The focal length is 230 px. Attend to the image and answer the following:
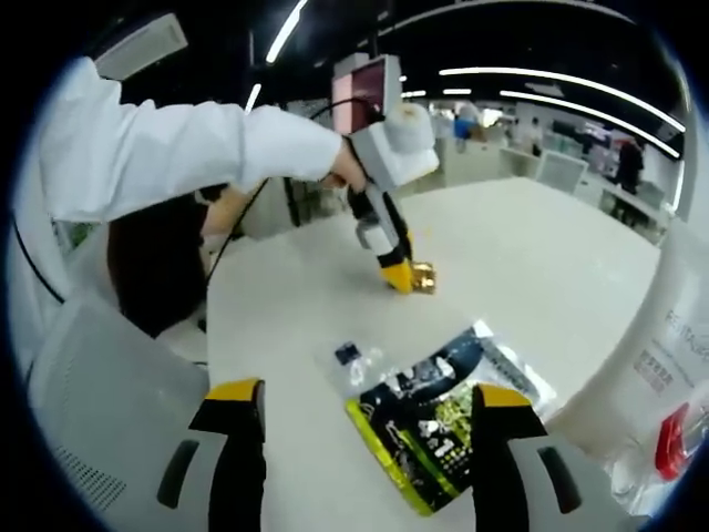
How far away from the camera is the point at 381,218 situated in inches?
8.81

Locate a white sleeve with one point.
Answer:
(166, 139)

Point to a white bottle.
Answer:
[665,344]

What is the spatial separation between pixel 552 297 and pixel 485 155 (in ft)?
8.133

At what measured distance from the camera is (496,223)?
43.3 cm

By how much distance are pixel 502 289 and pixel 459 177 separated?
2713 millimetres

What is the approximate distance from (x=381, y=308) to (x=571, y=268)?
1.121 feet

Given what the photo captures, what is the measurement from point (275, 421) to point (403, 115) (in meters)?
0.285

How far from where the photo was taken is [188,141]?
0.119 m

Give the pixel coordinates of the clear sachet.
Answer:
[358,358]

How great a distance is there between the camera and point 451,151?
245.3cm

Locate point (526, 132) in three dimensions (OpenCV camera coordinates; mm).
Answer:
(2705, -2466, 2768)

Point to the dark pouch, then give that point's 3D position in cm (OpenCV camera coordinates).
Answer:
(443, 426), at (5.9, 11.9, 15.2)

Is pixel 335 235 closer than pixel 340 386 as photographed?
No

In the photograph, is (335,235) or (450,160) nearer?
(335,235)

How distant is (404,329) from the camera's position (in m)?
0.241

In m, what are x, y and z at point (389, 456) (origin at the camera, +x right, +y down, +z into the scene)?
(0.015, 0.134, 0.137)

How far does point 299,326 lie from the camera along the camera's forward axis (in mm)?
255

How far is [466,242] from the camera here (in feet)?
1.234

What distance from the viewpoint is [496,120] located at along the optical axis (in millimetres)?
3070
